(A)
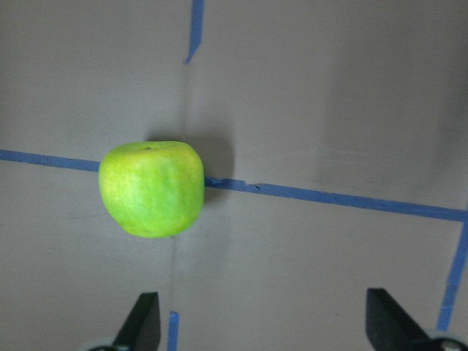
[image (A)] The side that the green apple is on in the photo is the left.
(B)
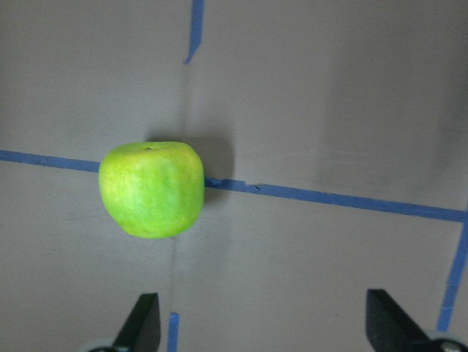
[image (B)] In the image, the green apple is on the left.
